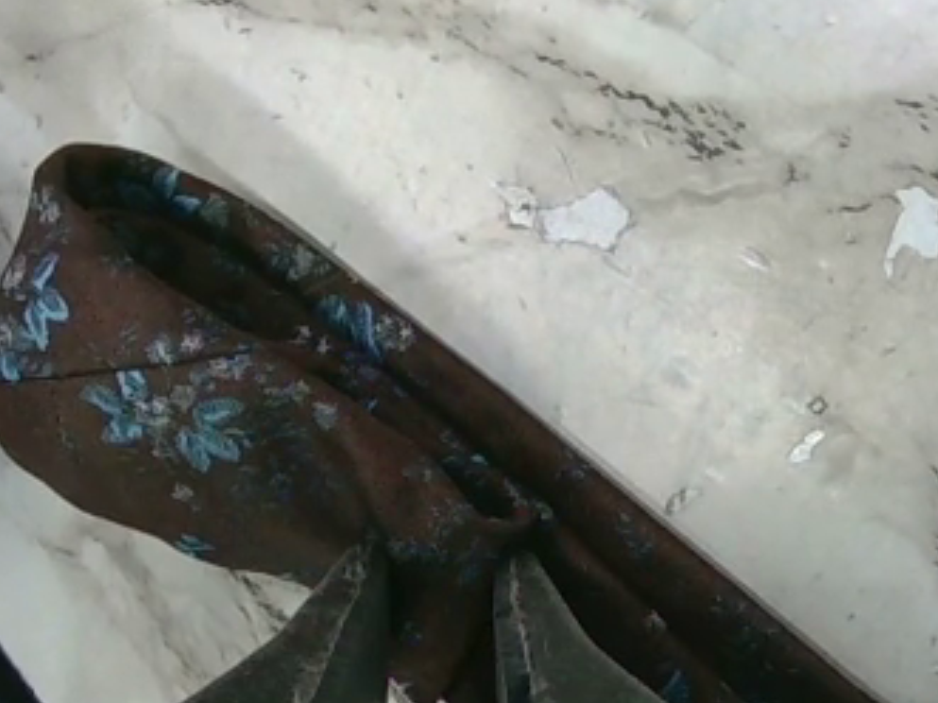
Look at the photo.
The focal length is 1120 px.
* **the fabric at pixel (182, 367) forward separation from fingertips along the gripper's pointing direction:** 15 millimetres
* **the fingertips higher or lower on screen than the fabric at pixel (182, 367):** lower
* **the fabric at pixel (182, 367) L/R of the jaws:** left
